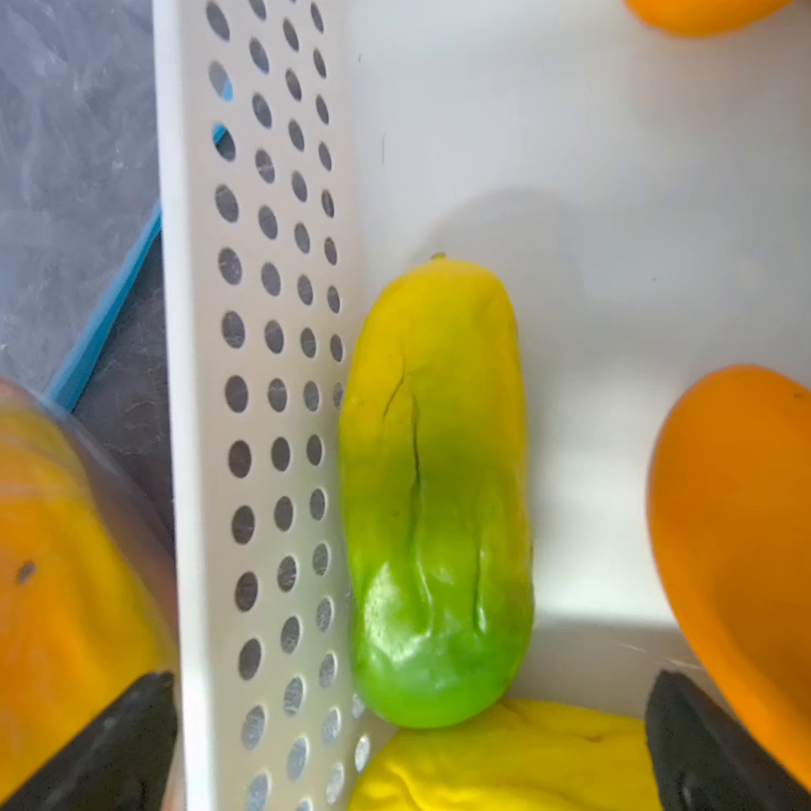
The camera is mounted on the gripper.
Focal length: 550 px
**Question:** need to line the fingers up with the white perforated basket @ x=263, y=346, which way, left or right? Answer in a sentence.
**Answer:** In this image, the white perforated basket @ x=263, y=346 sits on the gripper's left.

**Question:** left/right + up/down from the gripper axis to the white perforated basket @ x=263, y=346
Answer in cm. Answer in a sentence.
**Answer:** The in-plane displacement from the gripper axis to the white perforated basket @ x=263, y=346 amounts to 4 centimeters to the left and 4 centimeters up.

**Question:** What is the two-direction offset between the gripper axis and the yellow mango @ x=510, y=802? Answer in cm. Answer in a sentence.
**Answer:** The alignment correction needed for the yellow mango @ x=510, y=802 in the gripper's frame is 2 centimeters to the right and 5 centimeters down.

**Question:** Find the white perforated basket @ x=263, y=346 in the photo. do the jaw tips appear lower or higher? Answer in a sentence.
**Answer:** The jaw tips are lower in the photo.

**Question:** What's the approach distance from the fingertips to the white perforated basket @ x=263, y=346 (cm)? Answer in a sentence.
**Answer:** In the gripper's forward direction, the gap from the tips to the white perforated basket @ x=263, y=346 measures 7 centimeters.

